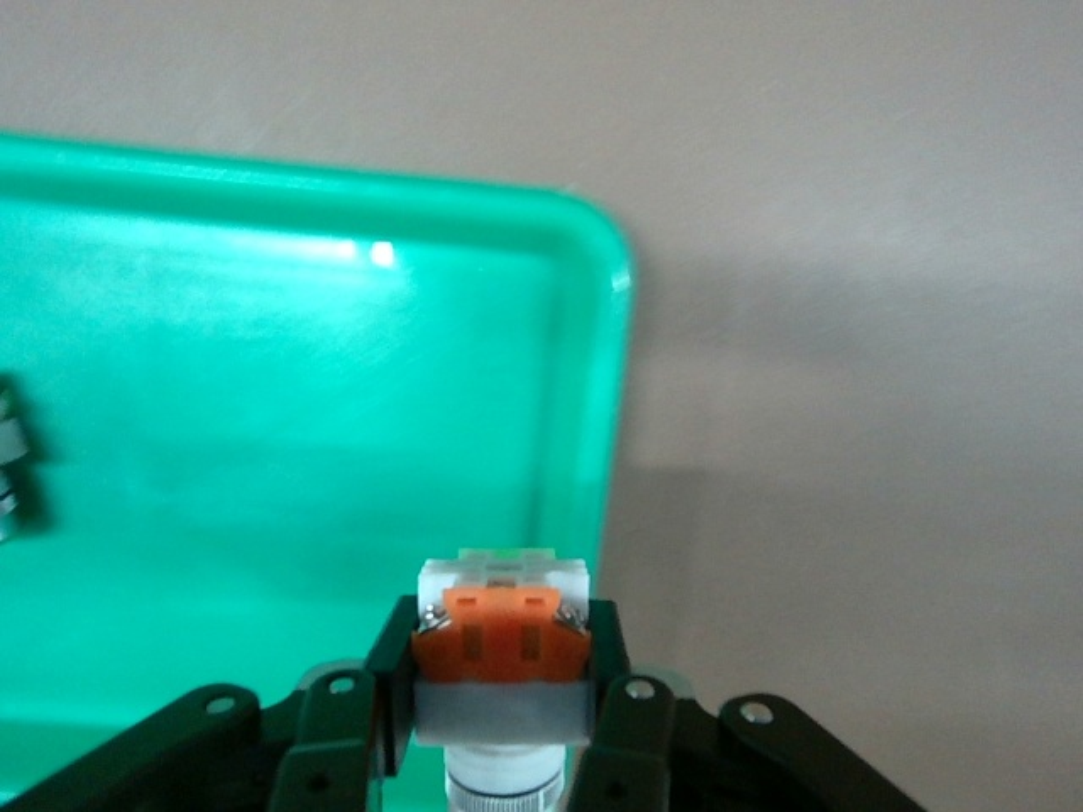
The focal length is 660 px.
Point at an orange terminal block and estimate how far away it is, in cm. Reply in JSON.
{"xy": [501, 633], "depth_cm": 12.9}
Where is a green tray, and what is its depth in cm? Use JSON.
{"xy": [302, 381], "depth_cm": 24.4}
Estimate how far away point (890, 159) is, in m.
0.24
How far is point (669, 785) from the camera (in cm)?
9.4
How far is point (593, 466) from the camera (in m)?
0.23
